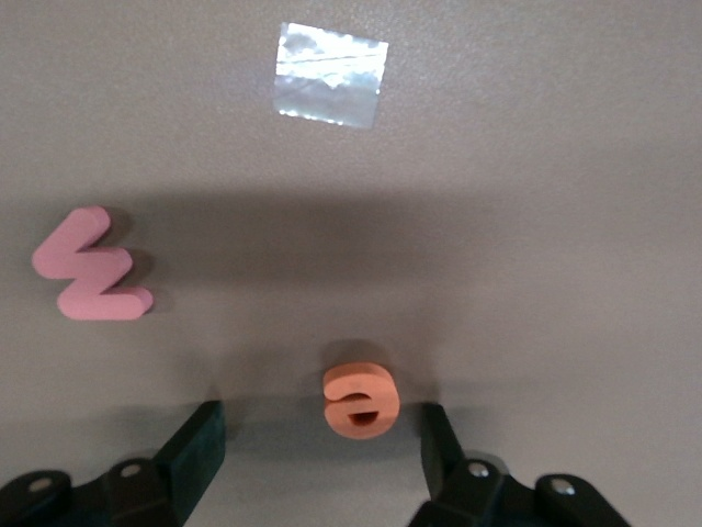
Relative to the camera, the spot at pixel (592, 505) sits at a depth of 10 centimeters.
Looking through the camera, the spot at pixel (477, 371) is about 15 centimeters away.
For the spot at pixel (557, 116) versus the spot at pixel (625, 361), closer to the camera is the spot at pixel (557, 116).
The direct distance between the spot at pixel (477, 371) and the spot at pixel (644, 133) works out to 9 centimeters.
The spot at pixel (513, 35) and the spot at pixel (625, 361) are 11 centimeters apart.
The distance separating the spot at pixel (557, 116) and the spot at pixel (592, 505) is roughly 10 centimeters.
